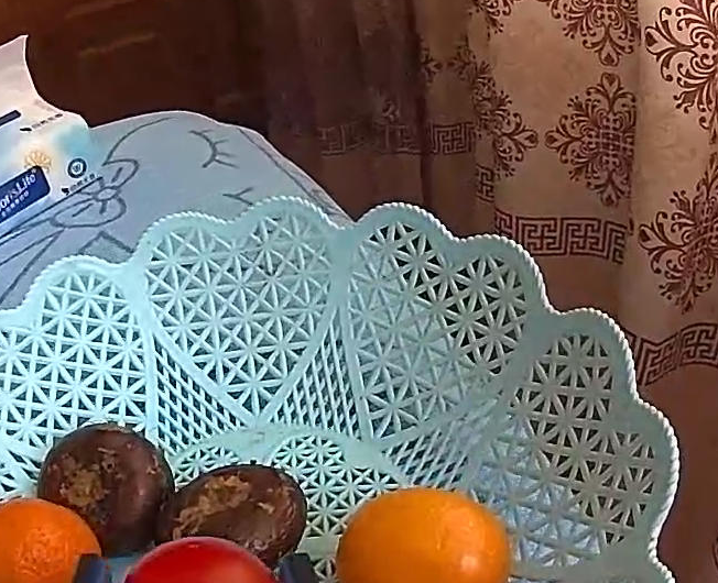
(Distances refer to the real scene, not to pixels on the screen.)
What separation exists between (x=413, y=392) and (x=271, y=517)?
0.07 m

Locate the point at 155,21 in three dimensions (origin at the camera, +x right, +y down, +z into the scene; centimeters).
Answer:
(-36.6, -54.5, 122.0)

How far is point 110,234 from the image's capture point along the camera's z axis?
0.34 metres

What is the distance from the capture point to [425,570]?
146 millimetres

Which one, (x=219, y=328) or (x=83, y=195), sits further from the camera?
(x=83, y=195)

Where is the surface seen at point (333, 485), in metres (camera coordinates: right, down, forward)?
(-0.007, 0.059, 0.203)

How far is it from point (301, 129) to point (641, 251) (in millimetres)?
670

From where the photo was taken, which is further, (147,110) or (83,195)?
(147,110)

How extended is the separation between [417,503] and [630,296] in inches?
17.97

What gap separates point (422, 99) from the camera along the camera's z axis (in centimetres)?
98.4

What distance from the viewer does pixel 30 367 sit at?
20.7 centimetres

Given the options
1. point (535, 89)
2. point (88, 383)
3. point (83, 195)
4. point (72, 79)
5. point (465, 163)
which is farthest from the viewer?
point (72, 79)

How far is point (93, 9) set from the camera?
1170 mm

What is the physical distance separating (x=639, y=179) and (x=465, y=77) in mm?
479

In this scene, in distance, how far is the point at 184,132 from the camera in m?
0.44

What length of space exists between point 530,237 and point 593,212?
80 mm

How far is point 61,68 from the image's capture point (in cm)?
120.4

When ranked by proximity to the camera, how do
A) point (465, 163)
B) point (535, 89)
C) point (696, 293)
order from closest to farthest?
point (696, 293) → point (535, 89) → point (465, 163)

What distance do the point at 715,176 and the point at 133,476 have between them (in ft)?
1.64

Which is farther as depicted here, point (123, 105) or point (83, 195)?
point (123, 105)

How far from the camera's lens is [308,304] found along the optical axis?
23.7 cm

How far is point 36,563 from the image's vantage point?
0.14 m

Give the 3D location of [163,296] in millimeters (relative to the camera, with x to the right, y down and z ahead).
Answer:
(-69, 1, 233)
